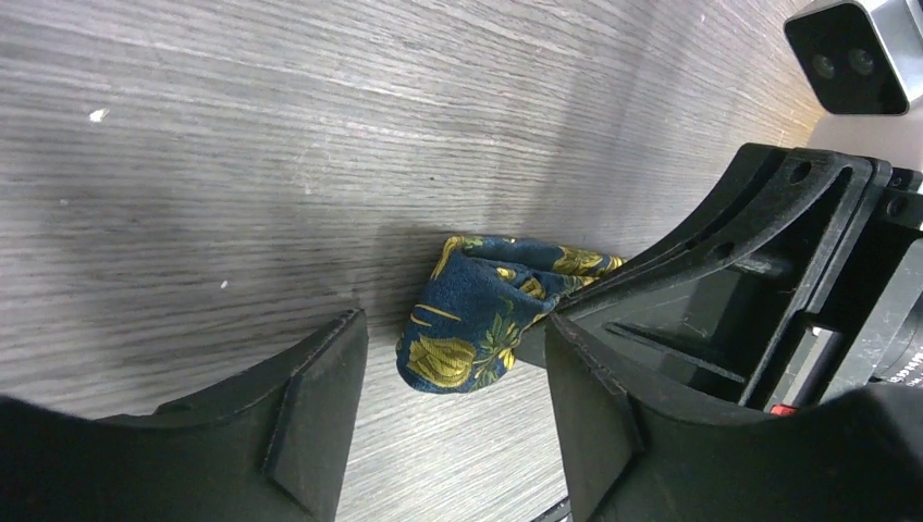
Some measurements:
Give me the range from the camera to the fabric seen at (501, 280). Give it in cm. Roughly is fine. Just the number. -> 16
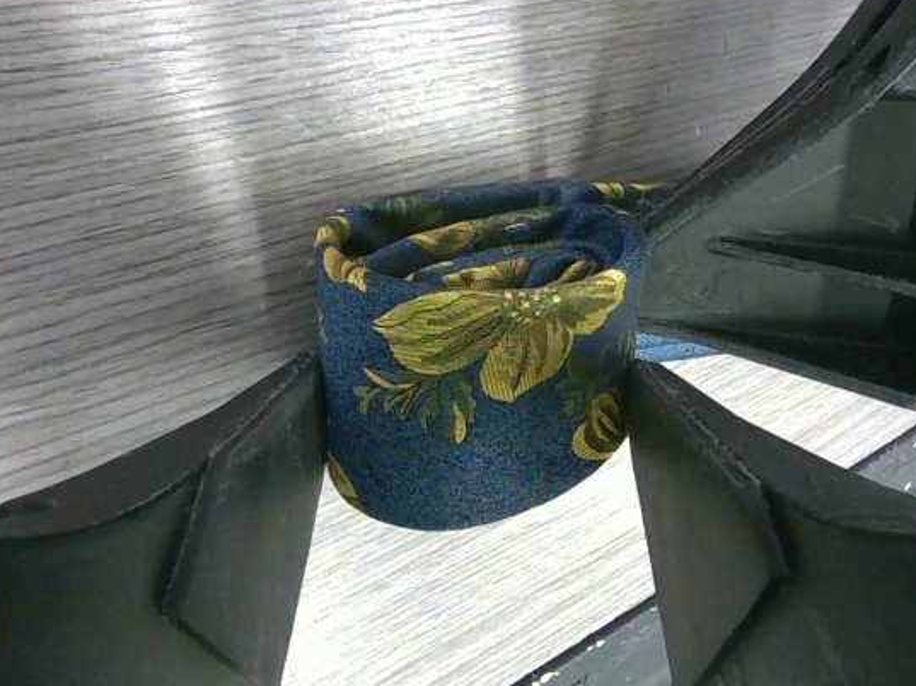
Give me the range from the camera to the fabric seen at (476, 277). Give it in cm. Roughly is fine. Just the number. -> 12
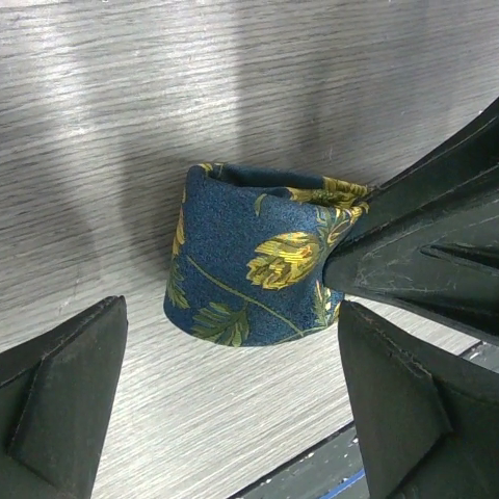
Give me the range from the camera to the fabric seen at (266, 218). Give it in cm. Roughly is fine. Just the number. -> 13
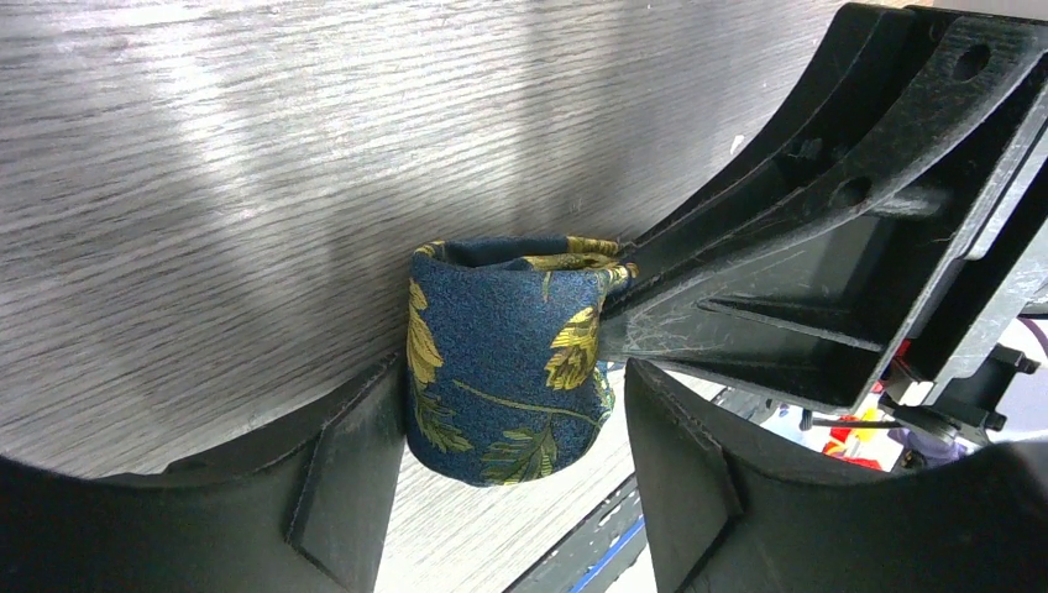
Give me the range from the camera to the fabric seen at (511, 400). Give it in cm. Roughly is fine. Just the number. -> 12
